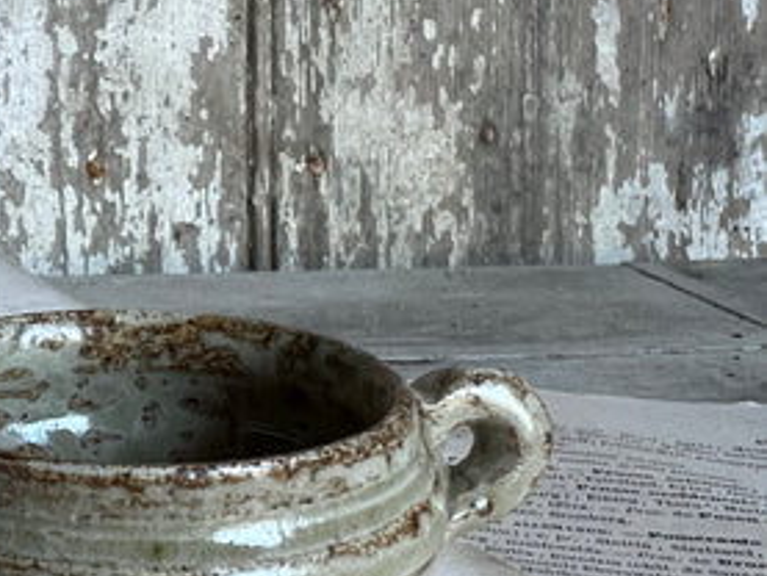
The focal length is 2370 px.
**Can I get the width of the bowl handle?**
I'd say 1.6cm.

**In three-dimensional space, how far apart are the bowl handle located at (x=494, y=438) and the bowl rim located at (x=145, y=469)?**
Approximately 6.5cm.

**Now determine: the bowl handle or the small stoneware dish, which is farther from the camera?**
That would be the bowl handle.

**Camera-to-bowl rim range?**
Its depth is about 29.0cm.

